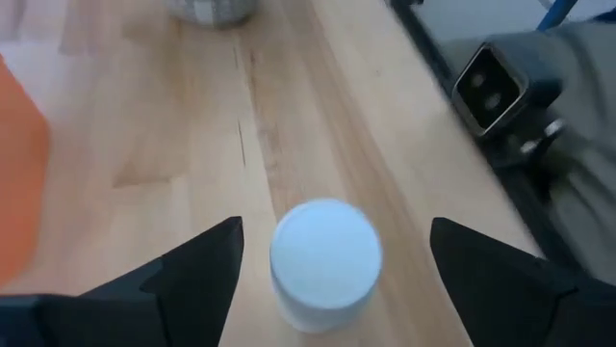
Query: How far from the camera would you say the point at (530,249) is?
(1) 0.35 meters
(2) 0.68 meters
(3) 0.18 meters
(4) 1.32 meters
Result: 3
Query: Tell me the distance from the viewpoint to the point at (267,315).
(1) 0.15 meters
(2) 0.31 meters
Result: 1
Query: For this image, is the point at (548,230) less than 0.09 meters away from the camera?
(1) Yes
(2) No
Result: 2
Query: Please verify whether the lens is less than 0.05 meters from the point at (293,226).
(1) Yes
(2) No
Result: 2
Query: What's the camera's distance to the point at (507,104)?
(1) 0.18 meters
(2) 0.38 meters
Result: 1
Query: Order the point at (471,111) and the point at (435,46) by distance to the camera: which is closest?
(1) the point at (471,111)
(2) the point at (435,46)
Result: 1
